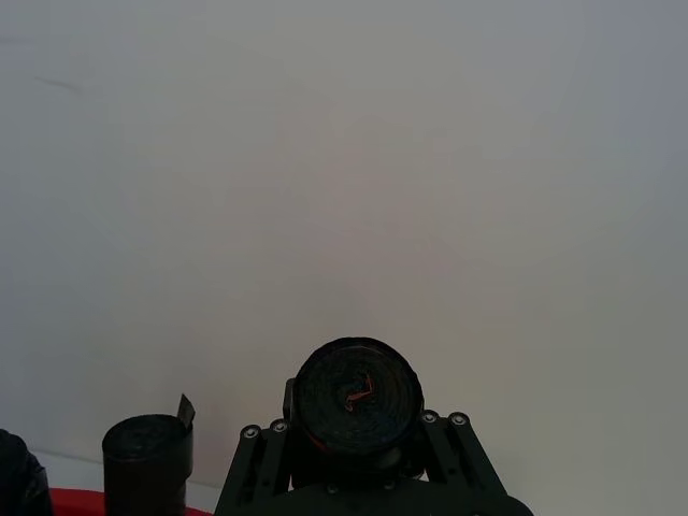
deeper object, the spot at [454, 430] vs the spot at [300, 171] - the spot at [300, 171]
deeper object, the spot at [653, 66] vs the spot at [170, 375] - the spot at [170, 375]
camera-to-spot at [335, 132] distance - 286 mm
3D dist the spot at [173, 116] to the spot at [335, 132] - 117 mm
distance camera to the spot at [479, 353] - 322 mm
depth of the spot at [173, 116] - 299 mm
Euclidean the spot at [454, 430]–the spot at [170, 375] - 303 mm
